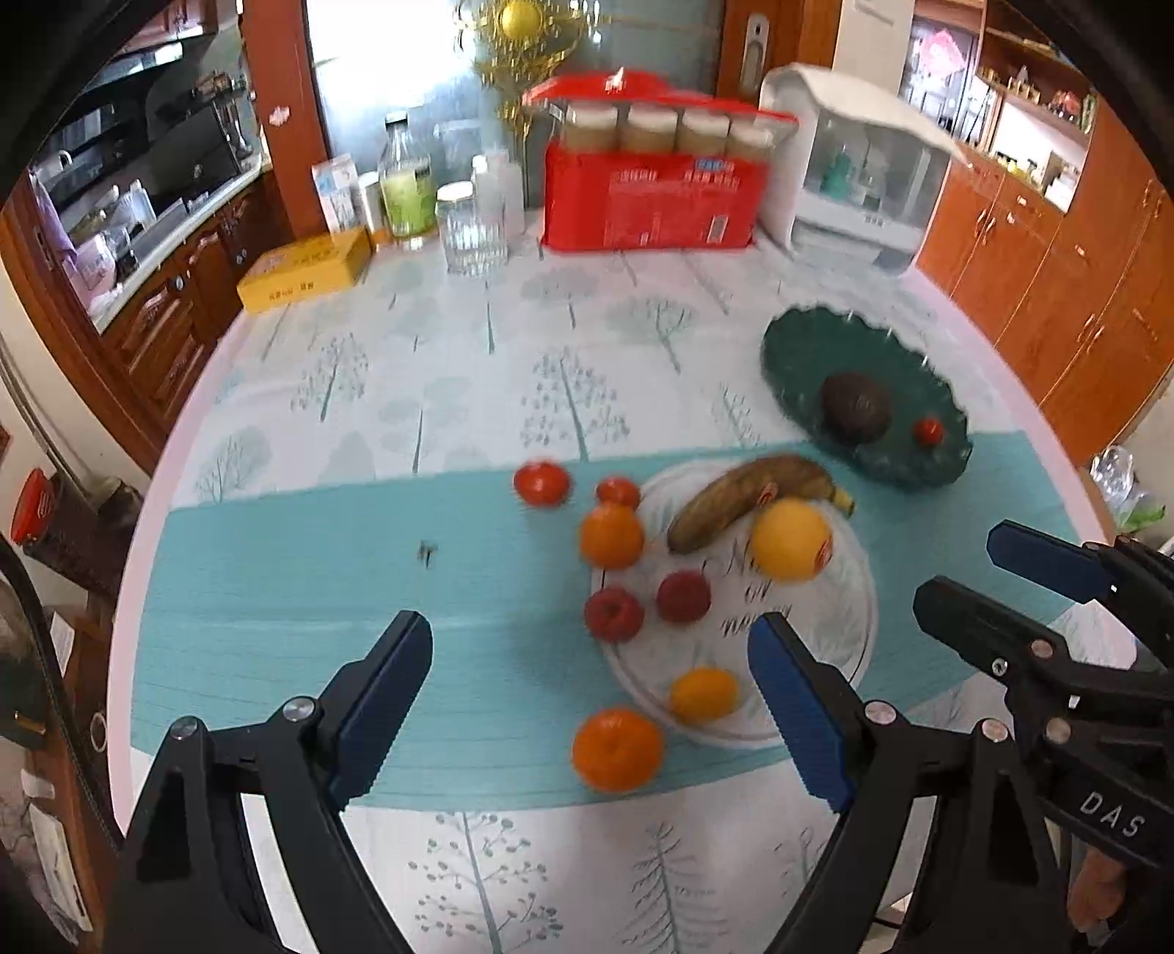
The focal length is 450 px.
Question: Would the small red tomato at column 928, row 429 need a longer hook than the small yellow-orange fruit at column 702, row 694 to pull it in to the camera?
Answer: yes

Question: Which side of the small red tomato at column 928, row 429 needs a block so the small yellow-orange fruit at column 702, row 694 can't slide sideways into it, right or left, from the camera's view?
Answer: left

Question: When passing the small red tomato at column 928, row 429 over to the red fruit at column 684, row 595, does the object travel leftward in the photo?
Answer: yes

